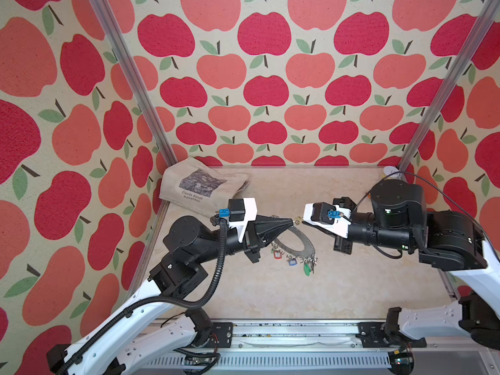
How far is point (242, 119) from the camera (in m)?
1.078
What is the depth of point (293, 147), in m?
1.191
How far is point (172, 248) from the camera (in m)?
0.393
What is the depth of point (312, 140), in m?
1.163
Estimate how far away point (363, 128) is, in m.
1.114
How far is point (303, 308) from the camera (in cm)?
80.7
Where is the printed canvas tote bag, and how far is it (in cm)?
(185, 182), 106.5 cm
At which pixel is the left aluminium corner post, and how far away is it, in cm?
(144, 99), 96.9 cm
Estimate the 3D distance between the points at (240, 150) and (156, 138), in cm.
39.4
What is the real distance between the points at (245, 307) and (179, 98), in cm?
86.6
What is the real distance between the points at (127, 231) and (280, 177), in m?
0.697
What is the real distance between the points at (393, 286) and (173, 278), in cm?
76.6
